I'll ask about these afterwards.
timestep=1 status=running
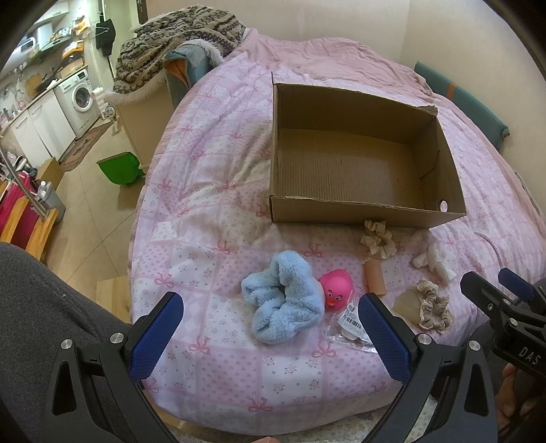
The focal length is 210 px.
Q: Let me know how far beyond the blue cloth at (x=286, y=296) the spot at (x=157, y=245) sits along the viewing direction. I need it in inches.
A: Estimated 2.1 inches.
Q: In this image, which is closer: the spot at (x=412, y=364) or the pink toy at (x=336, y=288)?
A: The spot at (x=412, y=364), by the look of it.
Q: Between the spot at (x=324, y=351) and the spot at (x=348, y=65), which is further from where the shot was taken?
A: The spot at (x=348, y=65) is further.
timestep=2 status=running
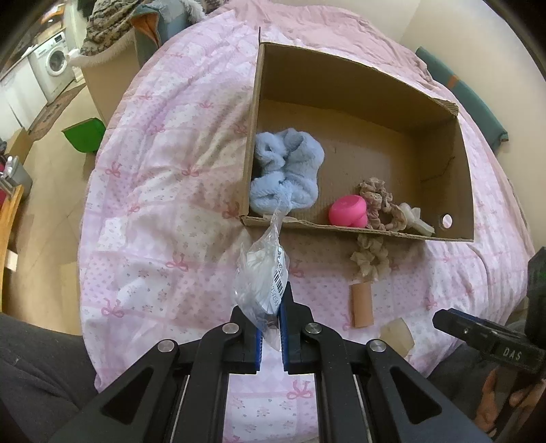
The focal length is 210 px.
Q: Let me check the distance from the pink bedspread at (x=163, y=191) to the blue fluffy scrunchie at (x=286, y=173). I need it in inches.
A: About 5.6 inches, straight-line.
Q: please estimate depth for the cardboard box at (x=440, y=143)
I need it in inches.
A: Depth: 8.7 inches.
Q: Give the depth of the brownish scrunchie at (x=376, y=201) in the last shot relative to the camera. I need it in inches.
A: That's 9.2 inches.
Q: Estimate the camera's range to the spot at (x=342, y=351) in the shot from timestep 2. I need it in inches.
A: I'd estimate 2.5 inches.
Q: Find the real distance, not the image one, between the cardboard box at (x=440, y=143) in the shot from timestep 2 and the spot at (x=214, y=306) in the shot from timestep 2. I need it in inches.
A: Around 14.7 inches, point to point.
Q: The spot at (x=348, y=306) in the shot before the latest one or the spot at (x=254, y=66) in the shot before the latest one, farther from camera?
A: The farther one is the spot at (x=254, y=66) in the shot before the latest one.
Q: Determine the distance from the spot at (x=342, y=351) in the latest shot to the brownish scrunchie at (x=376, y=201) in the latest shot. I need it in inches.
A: Close to 8.4 inches.
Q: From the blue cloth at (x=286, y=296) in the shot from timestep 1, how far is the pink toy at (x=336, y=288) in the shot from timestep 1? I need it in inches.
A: Estimated: 2.2 inches.
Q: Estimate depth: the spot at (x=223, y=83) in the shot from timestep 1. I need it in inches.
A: 17.8 inches.
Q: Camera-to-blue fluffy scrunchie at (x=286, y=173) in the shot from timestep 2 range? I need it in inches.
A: It's 8.0 inches away.
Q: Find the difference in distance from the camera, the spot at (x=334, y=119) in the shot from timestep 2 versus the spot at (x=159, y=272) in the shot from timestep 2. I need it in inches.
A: The gap is 2.7 inches.
